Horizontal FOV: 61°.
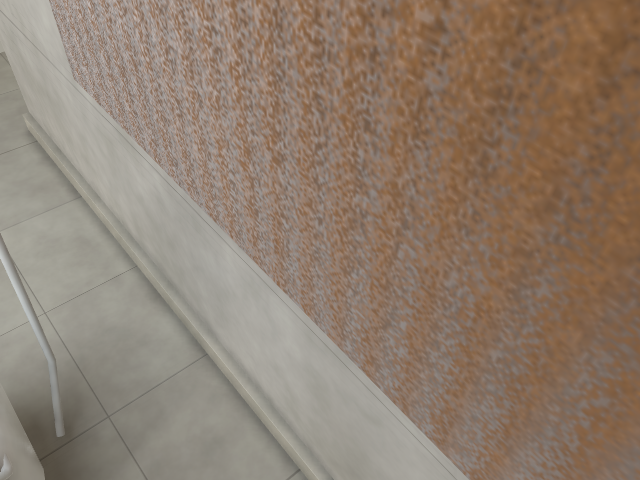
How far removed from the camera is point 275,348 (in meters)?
1.235

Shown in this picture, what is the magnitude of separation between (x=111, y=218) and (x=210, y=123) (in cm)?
129.1

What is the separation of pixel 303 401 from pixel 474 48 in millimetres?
1018

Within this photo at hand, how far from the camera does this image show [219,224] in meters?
0.942

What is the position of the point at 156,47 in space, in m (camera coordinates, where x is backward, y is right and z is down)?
(-0.806, -0.242, -0.285)

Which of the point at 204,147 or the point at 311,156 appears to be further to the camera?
the point at 204,147

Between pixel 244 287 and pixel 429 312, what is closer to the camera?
pixel 429 312

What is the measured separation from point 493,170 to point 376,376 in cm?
40.3

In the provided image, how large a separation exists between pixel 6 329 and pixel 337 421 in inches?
45.53

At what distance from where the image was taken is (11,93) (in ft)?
8.463

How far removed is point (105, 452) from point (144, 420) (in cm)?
12.3

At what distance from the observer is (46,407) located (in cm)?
152.4

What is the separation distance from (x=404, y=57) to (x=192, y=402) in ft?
4.410

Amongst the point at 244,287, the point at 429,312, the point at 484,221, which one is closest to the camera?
the point at 484,221

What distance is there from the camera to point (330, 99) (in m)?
0.536

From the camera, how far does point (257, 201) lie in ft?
2.551

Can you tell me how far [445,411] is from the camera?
0.638 metres

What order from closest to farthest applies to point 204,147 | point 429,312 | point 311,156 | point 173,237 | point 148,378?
1. point 429,312
2. point 311,156
3. point 204,147
4. point 173,237
5. point 148,378

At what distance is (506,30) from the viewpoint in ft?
1.166

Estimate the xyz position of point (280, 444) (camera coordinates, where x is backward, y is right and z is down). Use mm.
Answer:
(-1476, -107, 555)

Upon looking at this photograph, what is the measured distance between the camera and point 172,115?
2.888 feet

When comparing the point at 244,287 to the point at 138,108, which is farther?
the point at 244,287

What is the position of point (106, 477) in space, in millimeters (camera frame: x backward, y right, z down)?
(-1402, -550, 612)
